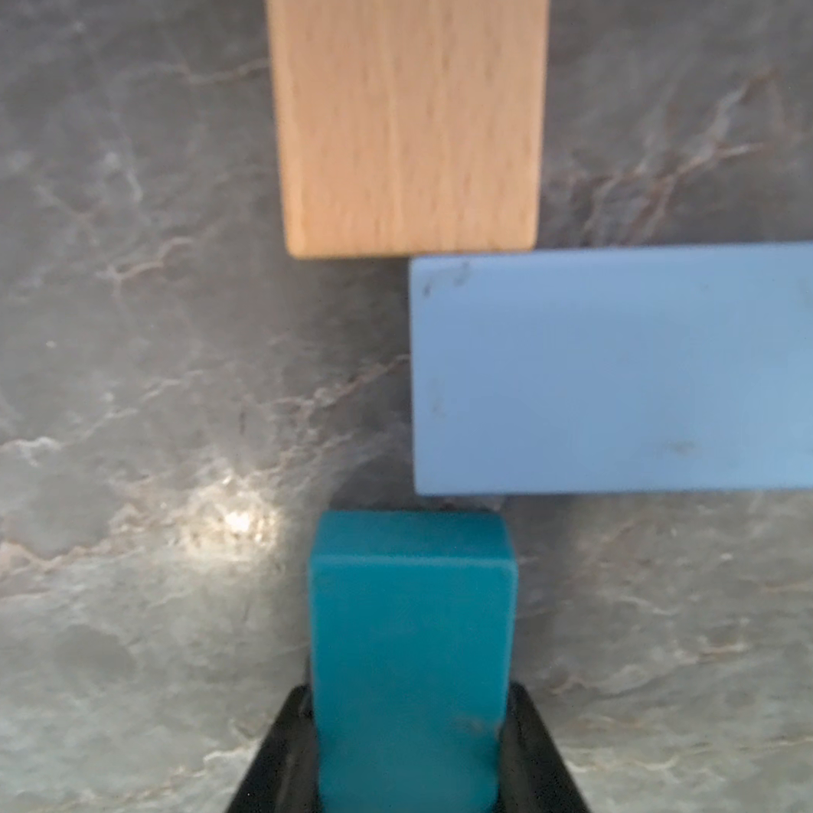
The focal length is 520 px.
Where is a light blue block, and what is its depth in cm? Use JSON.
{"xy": [653, 370], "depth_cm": 6.3}
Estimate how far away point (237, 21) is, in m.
0.066
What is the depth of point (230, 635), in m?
0.094
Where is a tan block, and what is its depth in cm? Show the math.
Position in the image: (407, 116)
Edge pixels: (276, 120), (543, 120)
Apparent size = 543 − 276 = 267 px
Physical size ≈ 2.9 cm
Depth = focal length × physical size ÷ apparent size = 520 × 2.9 ÷ 267 = 5.6 cm
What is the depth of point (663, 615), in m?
0.091
